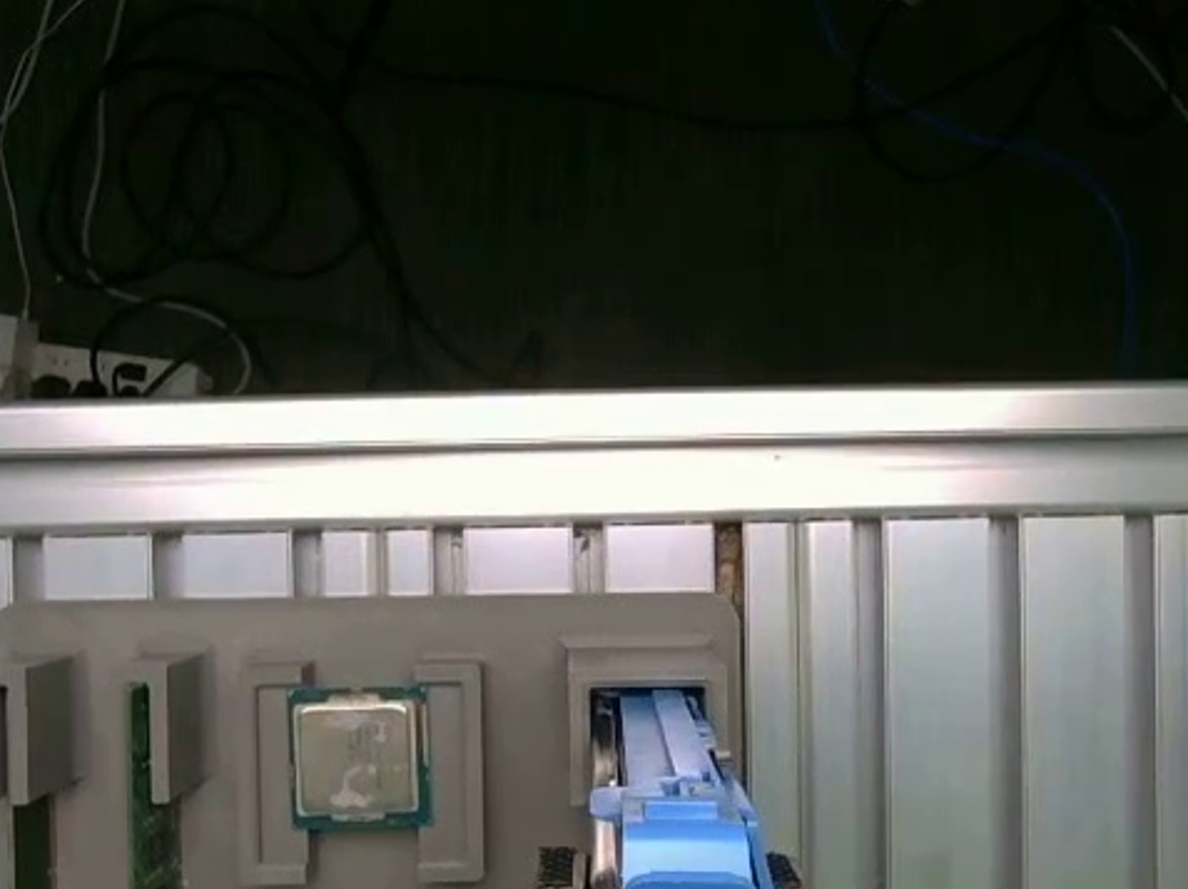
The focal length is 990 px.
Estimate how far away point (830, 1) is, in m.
1.11
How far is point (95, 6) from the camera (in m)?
1.10
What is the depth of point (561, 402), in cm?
28.1
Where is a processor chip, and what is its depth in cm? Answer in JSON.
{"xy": [359, 745], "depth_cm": 26.0}
